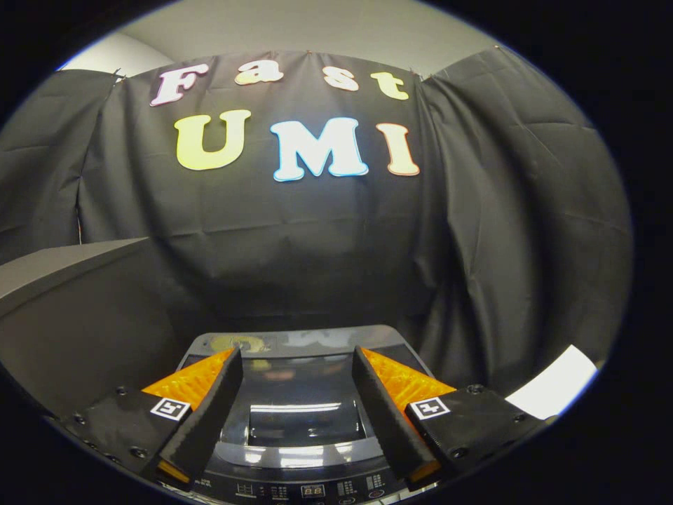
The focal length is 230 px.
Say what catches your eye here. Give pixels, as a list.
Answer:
- washing machine (296, 414)

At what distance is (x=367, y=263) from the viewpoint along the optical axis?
0.888 m

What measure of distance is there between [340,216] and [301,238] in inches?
6.65

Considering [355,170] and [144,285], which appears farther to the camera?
[355,170]

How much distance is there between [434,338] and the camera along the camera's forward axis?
909 millimetres

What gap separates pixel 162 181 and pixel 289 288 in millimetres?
707

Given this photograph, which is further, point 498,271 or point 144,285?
point 498,271

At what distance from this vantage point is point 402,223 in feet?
2.998

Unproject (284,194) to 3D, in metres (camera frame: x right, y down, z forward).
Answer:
(-0.179, -0.240, 0.787)

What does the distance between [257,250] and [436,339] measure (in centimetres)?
87.3

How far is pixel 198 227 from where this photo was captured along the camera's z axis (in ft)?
2.389

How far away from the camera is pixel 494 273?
699 millimetres

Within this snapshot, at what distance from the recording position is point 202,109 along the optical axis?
68.0 centimetres

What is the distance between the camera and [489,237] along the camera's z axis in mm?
725

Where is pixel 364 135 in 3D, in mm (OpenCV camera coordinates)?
(136, -558, 838)

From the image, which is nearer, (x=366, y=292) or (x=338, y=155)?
(x=338, y=155)

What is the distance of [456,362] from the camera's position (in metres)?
0.774

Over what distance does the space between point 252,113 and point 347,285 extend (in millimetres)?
899
